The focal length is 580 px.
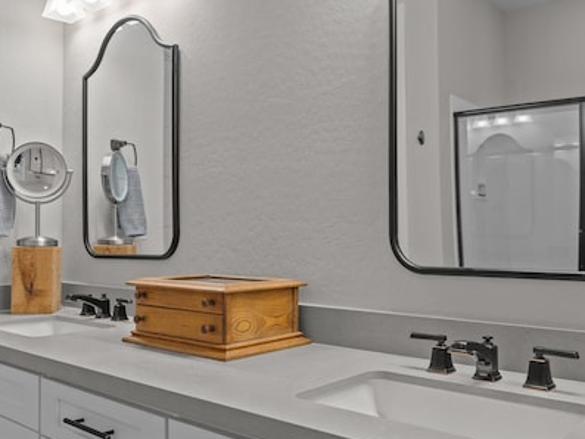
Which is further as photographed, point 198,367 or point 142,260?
point 142,260

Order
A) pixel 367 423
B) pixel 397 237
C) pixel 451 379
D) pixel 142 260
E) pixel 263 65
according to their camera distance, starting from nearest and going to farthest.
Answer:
pixel 367 423 < pixel 451 379 < pixel 397 237 < pixel 263 65 < pixel 142 260

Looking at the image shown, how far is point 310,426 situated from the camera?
33.4 inches

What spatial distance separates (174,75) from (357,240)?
0.98m

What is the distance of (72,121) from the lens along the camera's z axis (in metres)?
2.54

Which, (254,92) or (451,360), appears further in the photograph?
(254,92)

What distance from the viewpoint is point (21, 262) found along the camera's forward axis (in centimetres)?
225

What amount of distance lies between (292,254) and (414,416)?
2.12ft

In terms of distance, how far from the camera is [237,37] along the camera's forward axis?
74.0 inches

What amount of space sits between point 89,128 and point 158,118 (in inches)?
19.0

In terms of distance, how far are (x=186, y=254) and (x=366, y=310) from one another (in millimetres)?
768

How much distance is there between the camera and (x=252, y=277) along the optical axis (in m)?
1.76

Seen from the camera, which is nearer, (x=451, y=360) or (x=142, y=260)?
(x=451, y=360)

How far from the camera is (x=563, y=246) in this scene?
1.20 meters

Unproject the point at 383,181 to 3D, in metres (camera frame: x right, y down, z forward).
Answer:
(0.23, -0.09, 1.48)

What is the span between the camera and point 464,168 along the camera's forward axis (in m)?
1.35

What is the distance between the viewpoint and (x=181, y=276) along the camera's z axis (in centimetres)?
184

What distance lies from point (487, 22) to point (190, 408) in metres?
1.05

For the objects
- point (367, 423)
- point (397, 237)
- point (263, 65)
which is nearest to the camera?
point (367, 423)

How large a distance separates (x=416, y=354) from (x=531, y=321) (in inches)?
11.0

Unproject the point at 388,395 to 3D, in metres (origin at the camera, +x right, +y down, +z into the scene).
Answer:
(0.20, 0.37, 1.21)

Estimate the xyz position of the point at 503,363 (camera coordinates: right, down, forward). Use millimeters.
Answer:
(453, 309, 1229)

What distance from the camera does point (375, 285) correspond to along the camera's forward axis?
58.5 inches
